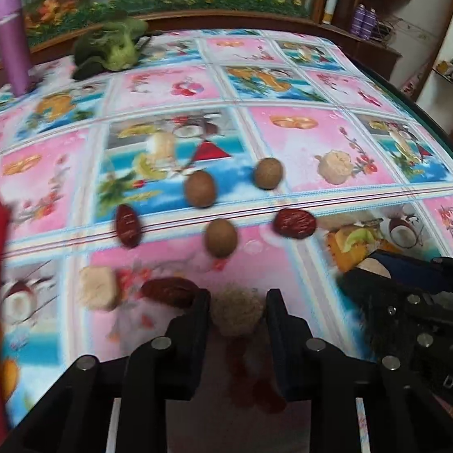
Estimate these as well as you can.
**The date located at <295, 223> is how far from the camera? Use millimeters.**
152 millimeters

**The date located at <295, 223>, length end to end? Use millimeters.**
28 millimeters

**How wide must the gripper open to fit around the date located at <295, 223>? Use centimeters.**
1.9 centimeters

